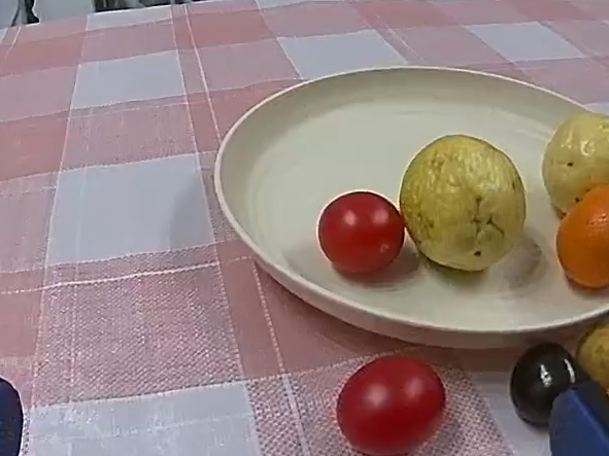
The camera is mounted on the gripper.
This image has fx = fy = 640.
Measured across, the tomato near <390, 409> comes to 0.031 meters.
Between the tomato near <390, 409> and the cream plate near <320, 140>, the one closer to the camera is the tomato.
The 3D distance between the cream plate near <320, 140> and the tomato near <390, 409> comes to 0.174 meters.
